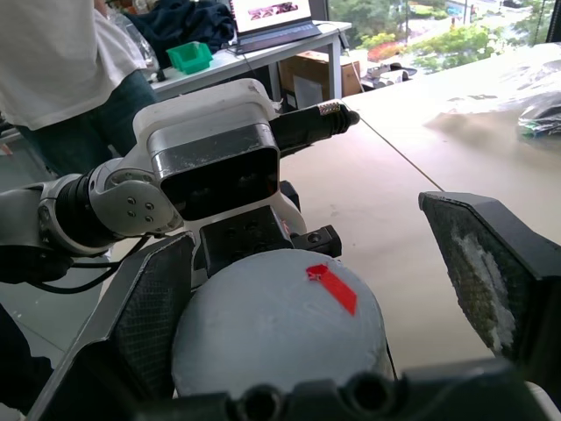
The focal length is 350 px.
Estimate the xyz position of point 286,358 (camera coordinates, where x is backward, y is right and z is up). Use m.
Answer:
(-0.072, 0.002, -0.031)

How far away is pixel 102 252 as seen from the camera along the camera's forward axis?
27.1 centimetres

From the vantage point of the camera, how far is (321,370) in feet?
0.227

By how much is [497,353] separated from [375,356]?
0.025 meters

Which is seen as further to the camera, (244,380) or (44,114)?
(44,114)

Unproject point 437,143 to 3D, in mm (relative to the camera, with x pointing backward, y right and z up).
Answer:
(-454, 213, 89)

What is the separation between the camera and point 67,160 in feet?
3.069

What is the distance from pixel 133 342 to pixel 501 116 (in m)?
0.546

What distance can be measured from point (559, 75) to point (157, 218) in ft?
1.659

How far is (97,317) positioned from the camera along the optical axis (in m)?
0.064

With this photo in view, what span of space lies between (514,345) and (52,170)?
1.138 m

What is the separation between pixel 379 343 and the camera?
0.073 metres

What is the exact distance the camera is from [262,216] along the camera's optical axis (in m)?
0.138

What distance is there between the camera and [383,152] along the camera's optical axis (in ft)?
1.574

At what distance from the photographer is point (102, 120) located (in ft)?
3.037

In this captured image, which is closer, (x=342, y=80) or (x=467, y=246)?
(x=467, y=246)

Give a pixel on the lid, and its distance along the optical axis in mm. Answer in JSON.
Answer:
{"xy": [280, 337], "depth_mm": 74}

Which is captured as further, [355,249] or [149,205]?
[355,249]
